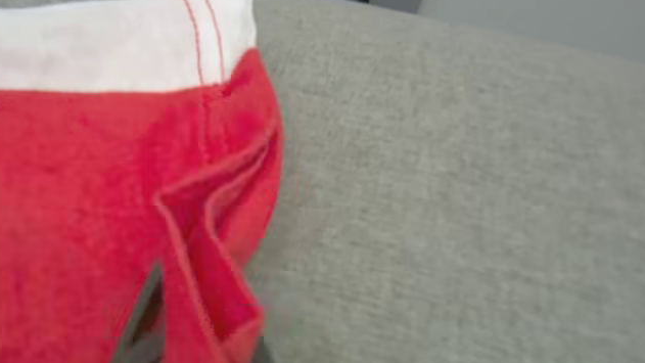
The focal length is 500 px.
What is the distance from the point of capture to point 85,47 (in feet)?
0.443

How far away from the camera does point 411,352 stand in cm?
9.5

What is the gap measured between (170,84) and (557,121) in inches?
3.98

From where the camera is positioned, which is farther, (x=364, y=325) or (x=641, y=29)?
(x=641, y=29)

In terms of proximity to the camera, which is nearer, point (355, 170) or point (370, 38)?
point (355, 170)

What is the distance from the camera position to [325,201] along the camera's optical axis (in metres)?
0.113

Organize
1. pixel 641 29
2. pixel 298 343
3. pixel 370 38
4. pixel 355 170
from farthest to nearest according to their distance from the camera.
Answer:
pixel 641 29 → pixel 370 38 → pixel 355 170 → pixel 298 343

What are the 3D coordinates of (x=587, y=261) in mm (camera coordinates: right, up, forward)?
(54, -17, 117)

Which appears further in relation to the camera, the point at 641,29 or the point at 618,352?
the point at 641,29

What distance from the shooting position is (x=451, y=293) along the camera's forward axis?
10.5cm

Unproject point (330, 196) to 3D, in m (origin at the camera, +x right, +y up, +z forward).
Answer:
(0.001, -0.003, 0.114)

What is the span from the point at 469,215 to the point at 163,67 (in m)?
0.086

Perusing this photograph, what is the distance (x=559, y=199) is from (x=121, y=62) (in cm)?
11.4

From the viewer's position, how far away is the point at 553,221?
0.122 meters

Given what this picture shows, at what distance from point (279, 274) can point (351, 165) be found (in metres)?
0.035

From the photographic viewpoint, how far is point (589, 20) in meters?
0.443

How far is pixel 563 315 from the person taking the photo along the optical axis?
10.7 centimetres

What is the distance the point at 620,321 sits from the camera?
0.359ft

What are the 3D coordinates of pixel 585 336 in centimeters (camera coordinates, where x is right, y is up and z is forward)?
(4.9, -3.0, 10.5)

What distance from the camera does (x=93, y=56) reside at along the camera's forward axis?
0.134 metres

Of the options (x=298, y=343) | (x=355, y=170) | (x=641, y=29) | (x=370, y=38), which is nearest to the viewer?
(x=298, y=343)

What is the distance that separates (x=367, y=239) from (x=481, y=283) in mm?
24
